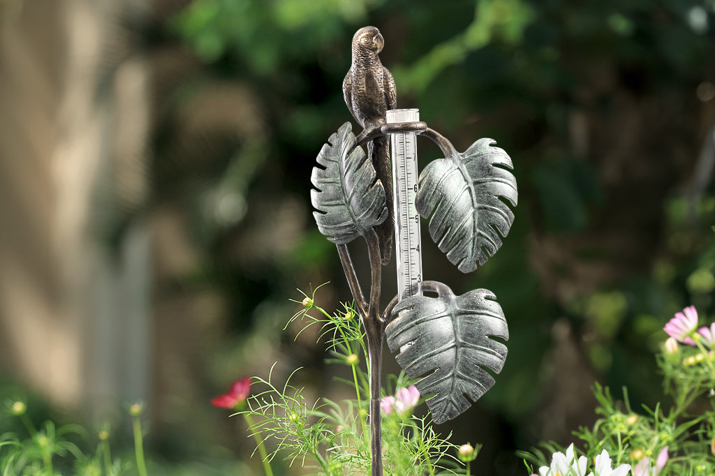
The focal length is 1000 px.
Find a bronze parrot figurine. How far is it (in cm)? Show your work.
Location: (373, 112)
Endpoints: (364, 28), (387, 260)
Apparent size = sqrt((387 - 364)^2 + (260 - 28)^2) = 233 px
Physical size ≈ 20.3 cm
Distance from the camera = focal length * physical size / apparent size = 1000 * 20.3 / 233 = 87.1 cm
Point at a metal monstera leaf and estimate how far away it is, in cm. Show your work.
Location: (450, 345)
Endpoints: (440, 284), (458, 414)
Apparent size = sqrt((458 - 440)^2 + (414 - 284)^2) = 131 px
Physical size ≈ 10.8 cm
Distance from the camera = focal length * physical size / apparent size = 1000 * 10.8 / 131 = 82.4 cm
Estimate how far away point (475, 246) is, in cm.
82.3
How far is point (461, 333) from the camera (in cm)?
82.6
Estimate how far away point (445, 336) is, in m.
0.823
